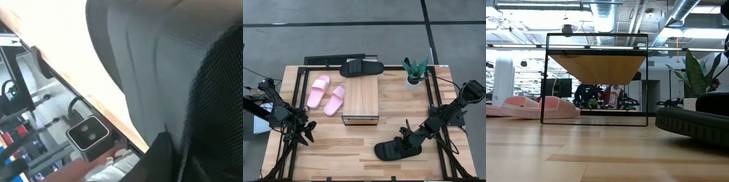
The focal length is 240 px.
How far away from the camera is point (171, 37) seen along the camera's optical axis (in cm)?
8.1

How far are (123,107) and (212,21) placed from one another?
20.4cm

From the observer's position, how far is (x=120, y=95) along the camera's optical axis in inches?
10.48

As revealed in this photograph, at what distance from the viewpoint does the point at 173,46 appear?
80 mm

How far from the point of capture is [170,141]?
92mm

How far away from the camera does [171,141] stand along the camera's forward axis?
0.094 m

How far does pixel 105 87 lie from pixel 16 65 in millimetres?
462

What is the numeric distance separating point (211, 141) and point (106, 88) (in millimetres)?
197

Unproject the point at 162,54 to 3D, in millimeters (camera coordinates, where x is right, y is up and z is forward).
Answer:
(15, 13, 86)

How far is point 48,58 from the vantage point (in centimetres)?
42.2

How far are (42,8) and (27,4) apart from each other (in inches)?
2.33

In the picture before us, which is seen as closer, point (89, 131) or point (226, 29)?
point (226, 29)

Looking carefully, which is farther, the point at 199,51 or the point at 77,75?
the point at 77,75

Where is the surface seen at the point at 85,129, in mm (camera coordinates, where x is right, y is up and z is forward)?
(-44, -50, 314)

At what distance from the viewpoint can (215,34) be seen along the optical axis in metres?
0.067

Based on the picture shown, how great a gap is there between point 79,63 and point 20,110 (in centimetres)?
48.9

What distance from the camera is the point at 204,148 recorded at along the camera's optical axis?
3.32 inches

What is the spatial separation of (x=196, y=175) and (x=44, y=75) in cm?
44.7

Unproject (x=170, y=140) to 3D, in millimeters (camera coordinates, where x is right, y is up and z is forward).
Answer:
(20, -20, 93)

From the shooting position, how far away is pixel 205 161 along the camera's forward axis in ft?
0.236
